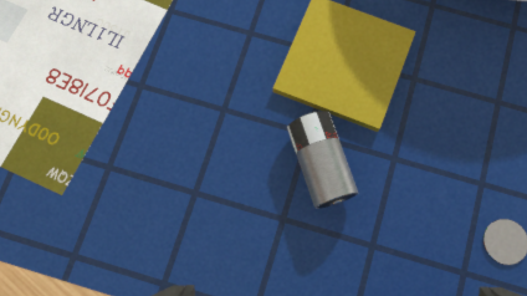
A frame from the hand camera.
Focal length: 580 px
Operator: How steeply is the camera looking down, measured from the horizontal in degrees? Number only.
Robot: 75
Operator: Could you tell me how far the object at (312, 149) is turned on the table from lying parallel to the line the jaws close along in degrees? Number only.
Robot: 71
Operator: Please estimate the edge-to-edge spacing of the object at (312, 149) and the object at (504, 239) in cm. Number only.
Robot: 7.7
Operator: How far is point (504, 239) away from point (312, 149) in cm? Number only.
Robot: 12.2
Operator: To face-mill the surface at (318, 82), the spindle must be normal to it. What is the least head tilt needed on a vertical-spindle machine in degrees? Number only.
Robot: 0
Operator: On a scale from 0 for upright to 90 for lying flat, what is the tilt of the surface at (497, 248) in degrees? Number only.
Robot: 90
